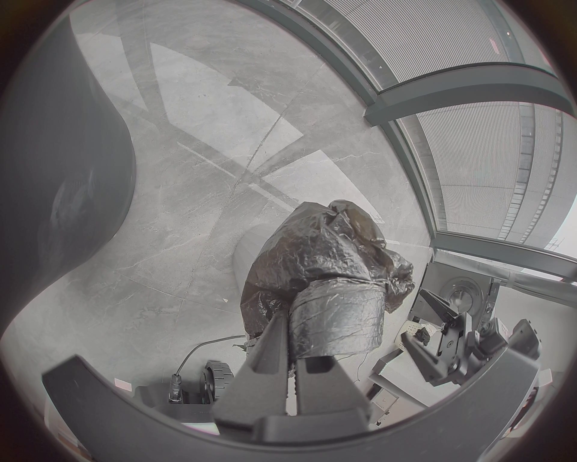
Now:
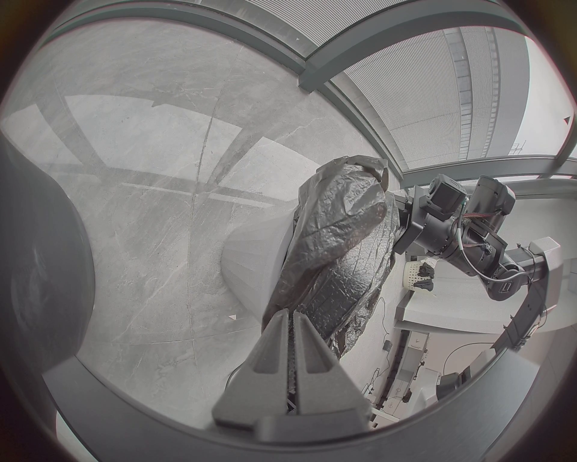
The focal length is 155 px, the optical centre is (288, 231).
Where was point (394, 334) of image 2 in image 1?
[366, 384]
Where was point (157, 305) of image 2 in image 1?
[168, 257]
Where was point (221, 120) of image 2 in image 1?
[283, 126]
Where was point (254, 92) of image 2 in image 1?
[321, 111]
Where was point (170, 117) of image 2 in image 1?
[240, 109]
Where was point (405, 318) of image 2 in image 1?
[382, 373]
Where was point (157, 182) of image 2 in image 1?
[212, 159]
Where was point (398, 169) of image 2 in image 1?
[434, 226]
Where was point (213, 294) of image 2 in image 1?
[218, 270]
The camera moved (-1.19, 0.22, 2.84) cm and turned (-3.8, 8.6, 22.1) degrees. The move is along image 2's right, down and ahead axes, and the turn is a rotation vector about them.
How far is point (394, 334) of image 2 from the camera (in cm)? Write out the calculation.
In image 1: (366, 384)
Lens distortion: too large to triangulate
Depth by eye ≈ 134.4 cm
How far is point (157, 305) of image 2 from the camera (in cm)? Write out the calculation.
In image 1: (168, 257)
Lens distortion: too large to triangulate
Depth by eye ≈ 22.3 cm
